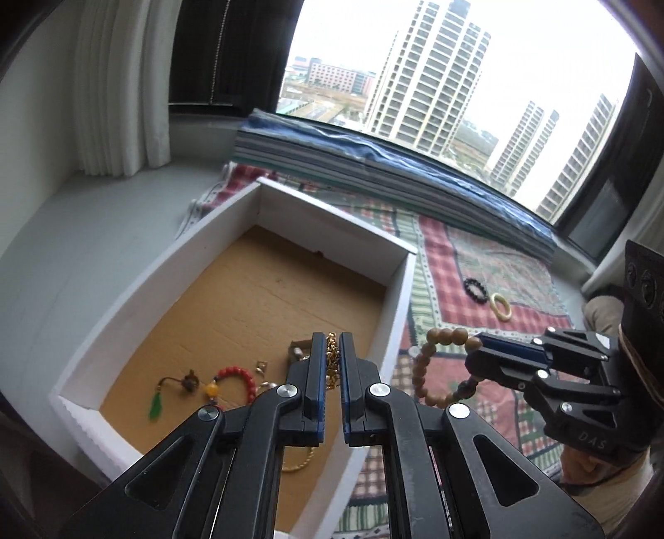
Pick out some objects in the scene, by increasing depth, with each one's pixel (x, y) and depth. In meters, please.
- green tassel pendant: [155, 410]; 0.234 m
- red bead bracelet: [211, 389]; 0.270 m
- white drawer box: [313, 225]; 0.450 m
- gold bracelet: [494, 298]; 0.550 m
- black bead bracelet: [468, 283]; 0.560 m
- blue striped fabric: [329, 155]; 0.608 m
- plaid patchwork cloth: [447, 255]; 0.609 m

